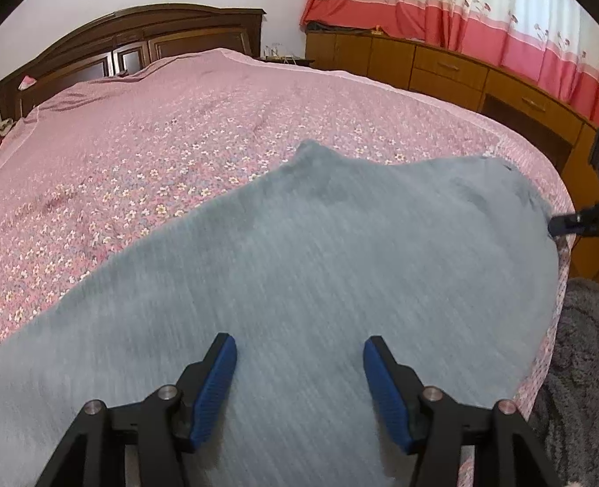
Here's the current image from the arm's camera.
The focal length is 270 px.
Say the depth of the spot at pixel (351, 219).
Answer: 16 centimeters
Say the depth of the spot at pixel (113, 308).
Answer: 12 centimeters
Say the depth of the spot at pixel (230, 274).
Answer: 14 centimeters
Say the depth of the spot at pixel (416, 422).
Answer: 6 centimeters
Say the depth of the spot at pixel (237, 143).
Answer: 25 centimeters
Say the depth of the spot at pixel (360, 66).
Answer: 161 centimeters
